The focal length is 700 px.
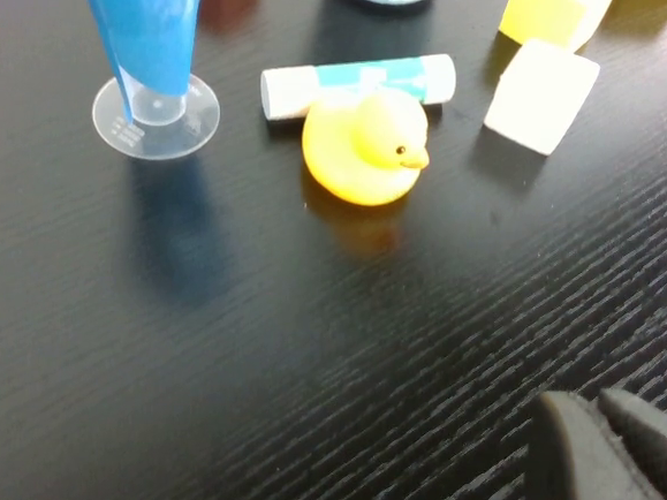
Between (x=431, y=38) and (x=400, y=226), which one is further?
(x=431, y=38)

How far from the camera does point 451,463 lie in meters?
0.230

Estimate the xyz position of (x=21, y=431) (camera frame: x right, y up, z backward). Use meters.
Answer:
(-0.098, -0.057, -0.220)

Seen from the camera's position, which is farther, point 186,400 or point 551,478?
point 186,400

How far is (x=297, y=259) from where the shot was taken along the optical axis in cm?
27.0

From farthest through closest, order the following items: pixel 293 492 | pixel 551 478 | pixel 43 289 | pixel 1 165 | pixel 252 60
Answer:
pixel 252 60 > pixel 1 165 > pixel 43 289 > pixel 293 492 > pixel 551 478

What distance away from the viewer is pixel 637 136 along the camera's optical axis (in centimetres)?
33.3

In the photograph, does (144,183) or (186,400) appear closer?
(186,400)

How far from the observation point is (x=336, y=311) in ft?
0.849

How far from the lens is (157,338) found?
24.4cm

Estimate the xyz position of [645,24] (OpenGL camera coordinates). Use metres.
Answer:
(0.168, 0.121, -0.385)

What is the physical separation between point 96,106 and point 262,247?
10.1 cm

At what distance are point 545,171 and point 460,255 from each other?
0.065 m

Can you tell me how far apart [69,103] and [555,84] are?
0.206 metres

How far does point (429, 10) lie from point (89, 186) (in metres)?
0.200

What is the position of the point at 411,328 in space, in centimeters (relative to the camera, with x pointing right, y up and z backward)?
(2.9, -2.9, -25.8)

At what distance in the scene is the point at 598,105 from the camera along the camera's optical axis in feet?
1.125

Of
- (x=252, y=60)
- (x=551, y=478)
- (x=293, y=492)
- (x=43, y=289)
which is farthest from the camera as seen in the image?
(x=252, y=60)

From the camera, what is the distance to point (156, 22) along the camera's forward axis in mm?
241

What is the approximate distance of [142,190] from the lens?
281mm

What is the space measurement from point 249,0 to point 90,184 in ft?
0.456

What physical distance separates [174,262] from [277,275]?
39 mm

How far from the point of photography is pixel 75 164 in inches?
11.20
